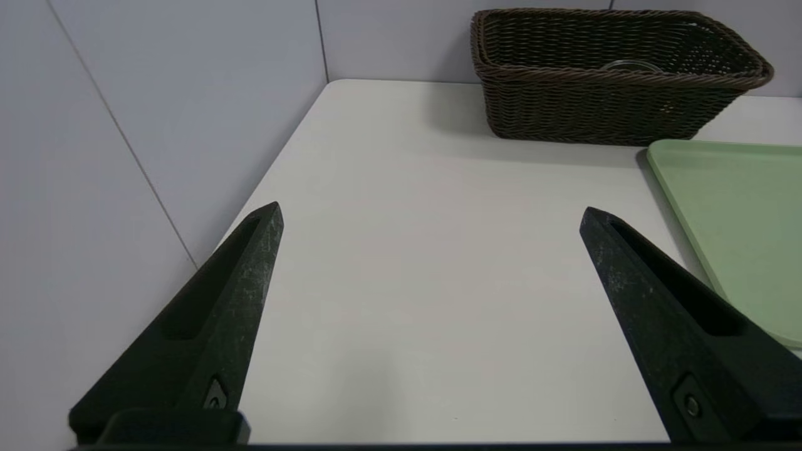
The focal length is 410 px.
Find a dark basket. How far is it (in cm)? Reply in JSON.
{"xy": [541, 49], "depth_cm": 55.1}
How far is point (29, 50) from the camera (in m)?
0.207
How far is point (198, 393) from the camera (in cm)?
6.8
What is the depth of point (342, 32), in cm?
59.9
